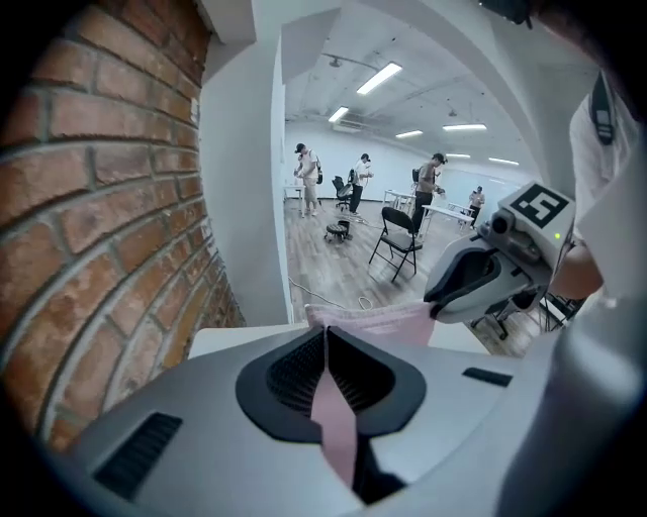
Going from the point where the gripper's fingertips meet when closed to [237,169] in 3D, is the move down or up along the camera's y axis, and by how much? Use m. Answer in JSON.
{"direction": "up", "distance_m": 0.274}

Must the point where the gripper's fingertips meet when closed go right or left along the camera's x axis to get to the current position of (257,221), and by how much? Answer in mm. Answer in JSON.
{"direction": "left", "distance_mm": 197}

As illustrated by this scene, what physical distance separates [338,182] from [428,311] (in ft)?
15.33

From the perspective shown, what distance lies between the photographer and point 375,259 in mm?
2030

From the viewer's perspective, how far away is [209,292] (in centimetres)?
34.9

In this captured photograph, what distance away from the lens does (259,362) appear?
6.2 cm

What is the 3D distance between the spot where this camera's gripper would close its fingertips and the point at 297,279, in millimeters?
1551

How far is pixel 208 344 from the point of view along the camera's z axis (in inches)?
8.81

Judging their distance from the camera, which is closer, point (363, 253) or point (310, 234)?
point (363, 253)

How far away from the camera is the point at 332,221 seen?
331.3 centimetres

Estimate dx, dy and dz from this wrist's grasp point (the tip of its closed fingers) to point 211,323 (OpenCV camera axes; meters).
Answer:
(-0.303, 0.131, 0.222)

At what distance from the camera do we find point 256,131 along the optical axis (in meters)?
0.30

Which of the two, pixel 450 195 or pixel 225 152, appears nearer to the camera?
pixel 225 152

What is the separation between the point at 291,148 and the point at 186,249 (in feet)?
16.25

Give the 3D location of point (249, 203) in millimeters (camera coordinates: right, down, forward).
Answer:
(-203, -141, 384)

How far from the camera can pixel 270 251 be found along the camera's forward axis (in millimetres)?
471

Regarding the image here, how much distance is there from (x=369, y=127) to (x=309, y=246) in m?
4.62

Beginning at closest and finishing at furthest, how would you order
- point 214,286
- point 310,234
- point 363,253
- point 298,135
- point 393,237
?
point 214,286
point 393,237
point 363,253
point 310,234
point 298,135

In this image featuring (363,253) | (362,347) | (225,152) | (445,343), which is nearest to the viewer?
(362,347)

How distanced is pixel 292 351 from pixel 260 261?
0.45 meters

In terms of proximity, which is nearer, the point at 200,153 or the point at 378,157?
the point at 200,153

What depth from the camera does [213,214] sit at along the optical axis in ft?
1.22

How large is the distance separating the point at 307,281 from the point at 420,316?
1512 millimetres

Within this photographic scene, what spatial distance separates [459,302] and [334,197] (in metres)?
5.27

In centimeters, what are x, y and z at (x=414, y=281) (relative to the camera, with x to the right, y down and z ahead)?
(109.2, 31.8, 163.9)

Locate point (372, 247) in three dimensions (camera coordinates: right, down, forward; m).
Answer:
(0.775, -0.106, 2.320)

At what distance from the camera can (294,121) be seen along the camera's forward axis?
3.67 m
